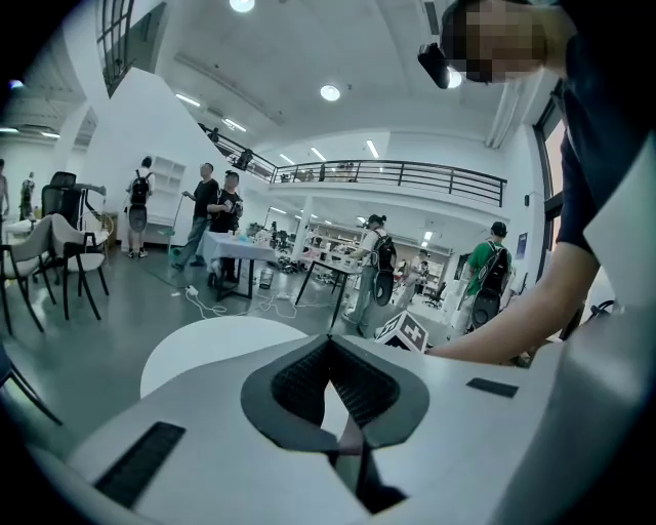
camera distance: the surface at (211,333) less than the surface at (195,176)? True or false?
true
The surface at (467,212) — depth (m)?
about 3.30 m
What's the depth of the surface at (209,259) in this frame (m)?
about 1.48 m
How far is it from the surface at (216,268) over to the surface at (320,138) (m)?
about 7.53 m
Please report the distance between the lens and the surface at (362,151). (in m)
about 6.88 m
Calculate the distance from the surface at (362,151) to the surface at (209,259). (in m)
about 8.30 m
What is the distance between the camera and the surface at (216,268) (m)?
about 1.48 m
